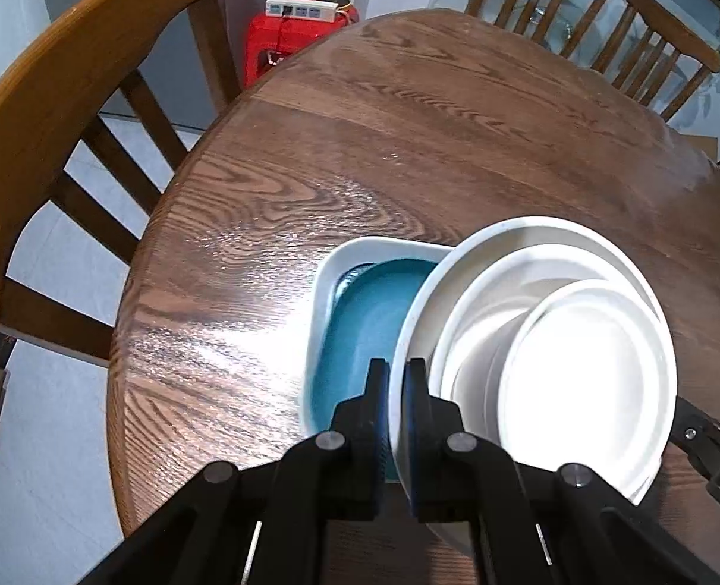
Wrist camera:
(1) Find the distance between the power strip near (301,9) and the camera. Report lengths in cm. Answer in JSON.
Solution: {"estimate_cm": 79.6}
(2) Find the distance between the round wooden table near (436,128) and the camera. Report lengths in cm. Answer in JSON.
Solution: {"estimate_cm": 30.8}
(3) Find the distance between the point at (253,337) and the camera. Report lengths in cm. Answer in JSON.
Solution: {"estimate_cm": 22.3}
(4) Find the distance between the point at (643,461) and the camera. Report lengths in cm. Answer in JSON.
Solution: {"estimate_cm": 9.9}
